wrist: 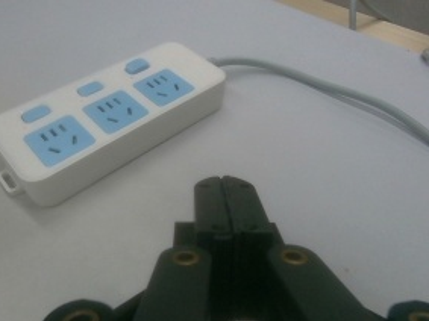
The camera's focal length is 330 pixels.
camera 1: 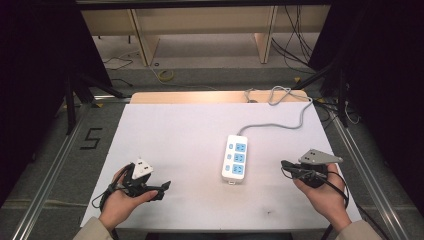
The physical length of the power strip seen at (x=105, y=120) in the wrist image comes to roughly 18 cm.
